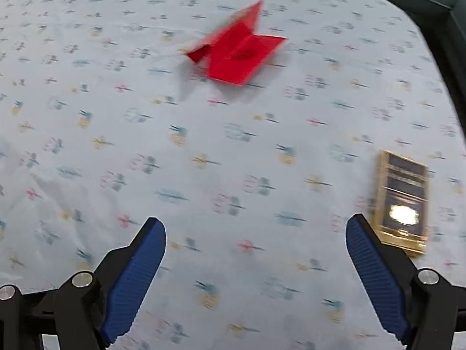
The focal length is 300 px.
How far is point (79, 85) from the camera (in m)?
0.27
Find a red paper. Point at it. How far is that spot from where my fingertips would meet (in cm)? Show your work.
Where the fingertips would meet: at (253, 216), depth ≈ 13.1 cm
Red paper: at (235, 52), depth ≈ 31.5 cm
Ahead = object depth - fingertip depth = 31.5 - 13.1 = 18.4 cm
Right of the fingertips ≈ -2.0 cm
Down from the fingertips ≈ -13.1 cm
Straight-line distance = √(ahead² + right² + down²) = √(18.4² + (-2.0)² + (-13.1)²) = 22.7 cm
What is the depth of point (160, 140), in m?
0.25
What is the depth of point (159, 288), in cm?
18.6
